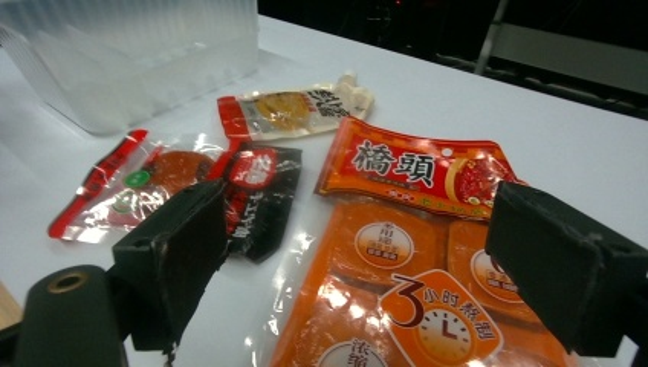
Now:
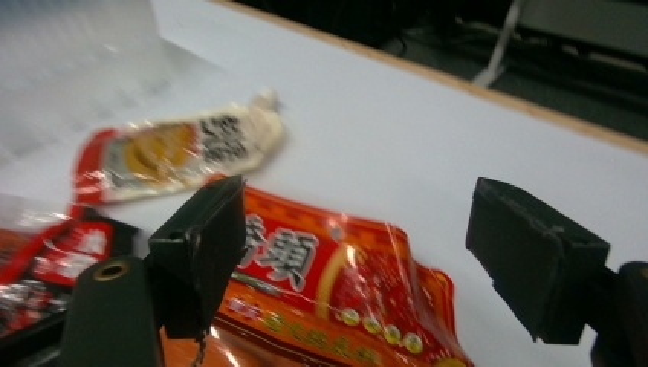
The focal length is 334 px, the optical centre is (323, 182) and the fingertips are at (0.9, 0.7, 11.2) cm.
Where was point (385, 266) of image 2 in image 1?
[492, 167]
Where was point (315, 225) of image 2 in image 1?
[430, 149]
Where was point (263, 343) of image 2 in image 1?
[423, 212]
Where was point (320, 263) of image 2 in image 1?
[440, 171]
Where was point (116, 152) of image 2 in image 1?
[253, 108]
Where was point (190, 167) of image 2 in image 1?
[312, 119]
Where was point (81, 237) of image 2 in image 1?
[253, 159]
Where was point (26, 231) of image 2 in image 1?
[208, 154]
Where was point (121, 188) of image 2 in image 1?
[264, 132]
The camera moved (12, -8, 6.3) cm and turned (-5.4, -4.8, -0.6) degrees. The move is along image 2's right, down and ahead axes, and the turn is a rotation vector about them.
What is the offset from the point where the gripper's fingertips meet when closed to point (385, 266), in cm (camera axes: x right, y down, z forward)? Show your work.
Same point in image 1: (492, 167)
Lens distortion: small
Without the rotation = (492, 167) rotated by (5.4, 4.8, 0.6) degrees = (531, 136)
Parallax in x = 531 − 385 = 146 px
Pixels from centre = 531 − 323 = 208 px
Depth = (focal length × move right − pixels from centre × move ahead) / parallax = (334 × 12 − 208 × 6.3) / 146 = (4008 − 1310.4) / 146 = 2697.6 / 146 = 18.5 cm
Right of the camera = (x − centre x) × depth / focal length = (385 − 323) × 18.5 / 334 = 3.4 cm
Down from the camera = (y − centre y) × depth / focal length = (266 − 182) × 18.5 / 334 = 4.7 cm
From the fingertips = (right, down, depth) − fingertips = (3.4, 4.7, 18.5) − (0.9, 0.7, 11.2) = (2.5, 4.0, 7.3) cm
Is that point where the fingertips would close? no
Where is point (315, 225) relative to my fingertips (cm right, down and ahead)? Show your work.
Same point in image 1: (430, 149)
Lens distortion: small
Without the rotation = (430, 149) rotated by (5.4, 4.8, 0.6) degrees = (464, 117)
Parallax in x = 464 − 315 = 149 px
Pixels from centre = 464 − 323 = 141 px
Depth = (focal length × move right − pixels from centre × move ahead) / parallax = (334 × 12 − 141 × 6.3) / 149 = (4008 − 888.3) / 149 = 3119.7 / 149 = 20.9 cm
Right of the camera = (x − centre x) × depth / focal length = (315 − 323) × 20.9 / 334 = -0.5 cm
Down from the camera = (y − centre y) × depth / focal length = (225 − 182) × 20.9 / 334 = 2.7 cm
From the fingertips = (right, down, depth) − fingertips = (-0.5, 2.7, 20.9) − (0.9, 0.7, 11.2) = (-1.4, 2.0, 9.7) cm
Is that point where the fingertips would close? no
